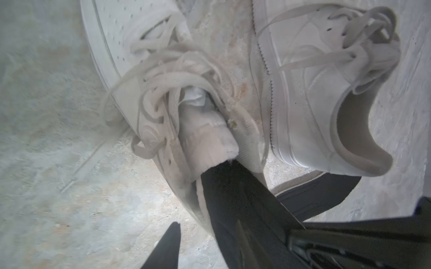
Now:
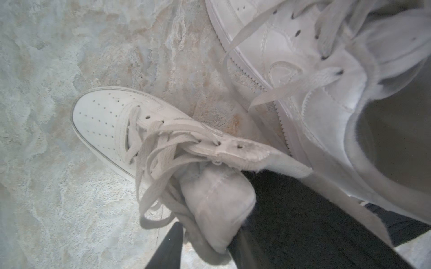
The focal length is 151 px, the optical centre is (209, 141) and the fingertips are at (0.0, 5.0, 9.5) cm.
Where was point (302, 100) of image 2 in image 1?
[315, 76]
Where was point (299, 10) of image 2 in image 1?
[335, 14]
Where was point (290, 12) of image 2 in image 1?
[328, 14]
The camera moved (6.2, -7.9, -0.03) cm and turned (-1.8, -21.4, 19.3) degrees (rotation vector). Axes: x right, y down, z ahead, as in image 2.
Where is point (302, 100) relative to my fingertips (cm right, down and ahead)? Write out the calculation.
In image 1: (315, 76)
Lens distortion: small
Without the rotation = (315, 76) rotated by (1.8, 21.4, -19.3) degrees = (390, -17)
Disparity in y = -17 − 100 = -117 px
Pixels from centre = -17 − 141 = -158 px
Depth = (focal length × move down − pixels from centre × move ahead) / disparity = (151 × (-7.9) − (-158) × (-0.03)) / (-117) = (-1192.9 − 4.74) / (-117) = -1197.64 / (-117) = 10.2 cm
Right of the camera ≈ 6.3 cm
Down from the camera ≈ -2.6 cm
From the fingertips = (right, down, depth) − fingertips = (6.3, -2.6, 10.2) − (0.0, 5.0, 9.5) = (6.3, -7.6, 0.7) cm
Between the fingers? no
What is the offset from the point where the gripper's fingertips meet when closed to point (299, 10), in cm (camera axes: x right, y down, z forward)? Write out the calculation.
In image 1: (335, 14)
Lens distortion: small
Without the rotation = (335, 14) rotated by (1.8, 21.4, -19.3) degrees = (395, -124)
Disparity in y = -124 − 10 = -134 px
Pixels from centre = -124 − 141 = -265 px
Depth = (focal length × move down − pixels from centre × move ahead) / disparity = (151 × (-7.9) − (-265) × (-0.03)) / (-134) = (-1192.9 − 7.95) / (-134) = -1200.85 / (-134) = 9.0 cm
Right of the camera ≈ 5.4 cm
Down from the camera ≈ -7.3 cm
From the fingertips = (right, down, depth) − fingertips = (5.4, -7.3, 9.0) − (0.0, 5.0, 9.5) = (5.4, -12.3, -0.5) cm
Between the fingers? no
